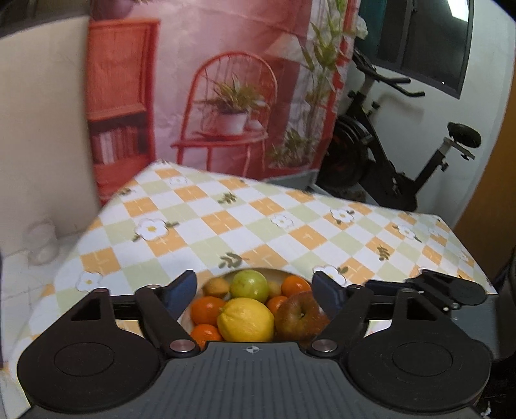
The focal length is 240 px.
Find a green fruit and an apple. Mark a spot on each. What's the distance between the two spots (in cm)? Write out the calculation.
Green fruit: at (250, 284), depth ~ 26.9 cm
Apple: at (300, 319), depth ~ 20.0 cm
Difference across the image ~ 4.8 cm
Depth difference = 26.9 - 20.0 = 6.9 cm
Distance = sqrt(difference across the image**2 + depth difference**2) = sqrt(4.8**2 + 6.9**2) = 8.4 cm
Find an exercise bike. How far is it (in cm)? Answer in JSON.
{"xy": [346, 166], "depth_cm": 141.5}
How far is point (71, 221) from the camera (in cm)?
90.7
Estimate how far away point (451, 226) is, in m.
1.153
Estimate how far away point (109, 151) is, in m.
0.642
